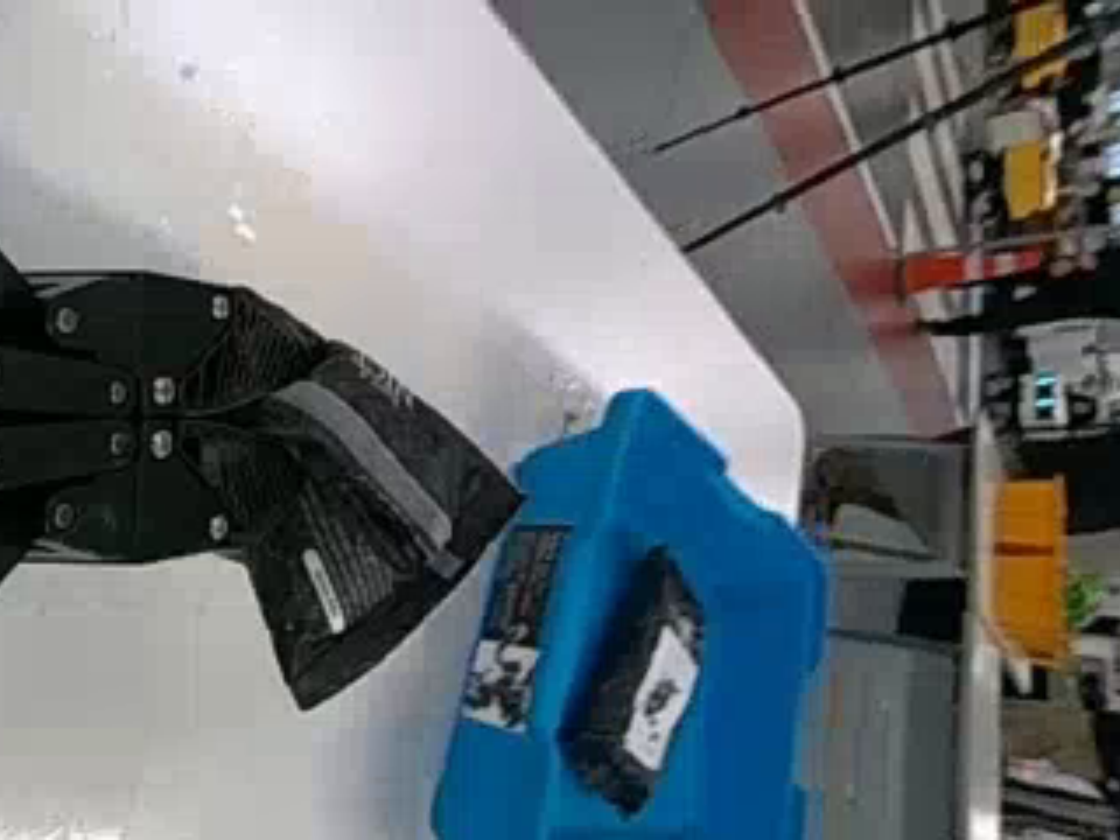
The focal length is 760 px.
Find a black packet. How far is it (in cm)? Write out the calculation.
Position in the image: (617, 740)
Endpoints: (596, 792), (686, 586)
Span in the image = sqrt((686 - 596)^2 + (792 - 586)^2) = 225 px
True span ≈ 12.8 cm
Depth = focal length * true span / span in the image = 760 * 12.8 / 225 = 43.2 cm
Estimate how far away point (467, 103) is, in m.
0.37
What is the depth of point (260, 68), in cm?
28.1
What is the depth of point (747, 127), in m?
2.69
